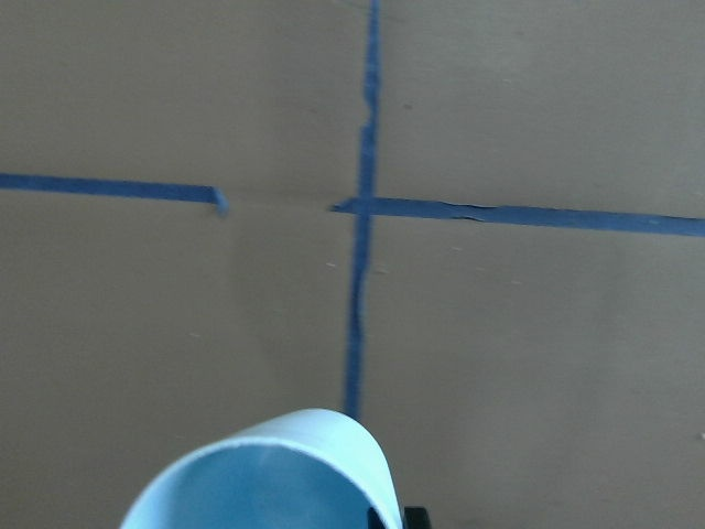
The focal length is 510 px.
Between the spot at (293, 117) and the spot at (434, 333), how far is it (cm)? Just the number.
15.1
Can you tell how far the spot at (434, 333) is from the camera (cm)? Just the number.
29.2
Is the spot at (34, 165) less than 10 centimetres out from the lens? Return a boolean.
False
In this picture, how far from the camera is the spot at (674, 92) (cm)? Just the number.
27.7
